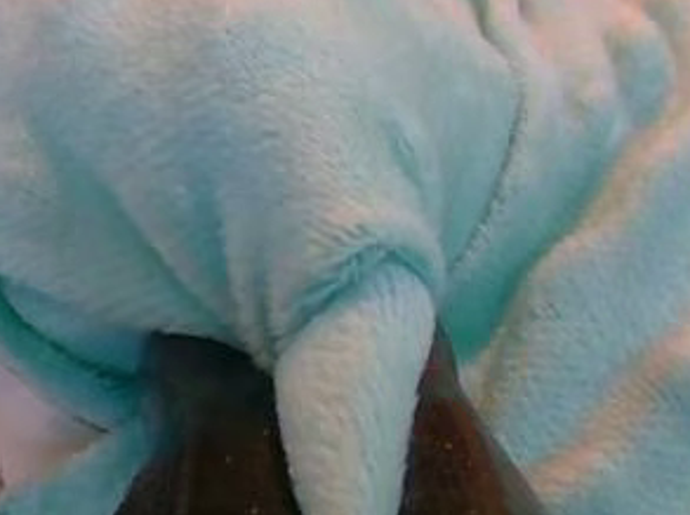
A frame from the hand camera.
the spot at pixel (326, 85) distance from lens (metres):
0.081
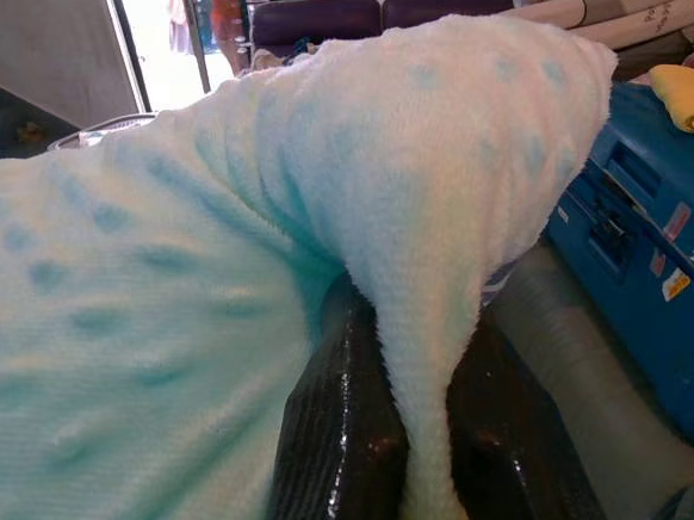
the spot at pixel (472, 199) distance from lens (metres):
0.071
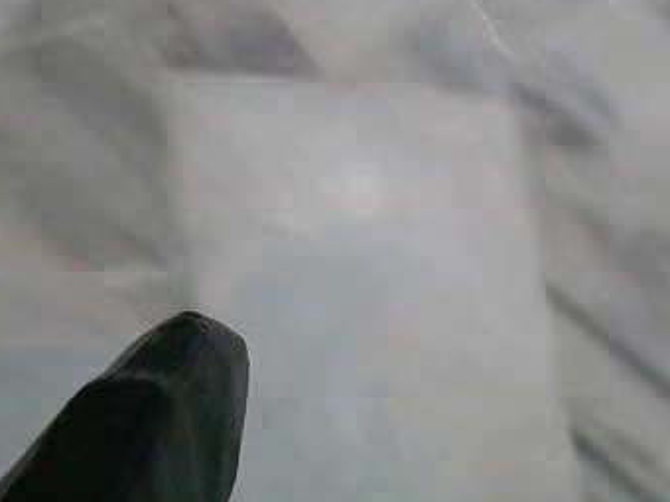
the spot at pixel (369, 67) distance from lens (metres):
0.713
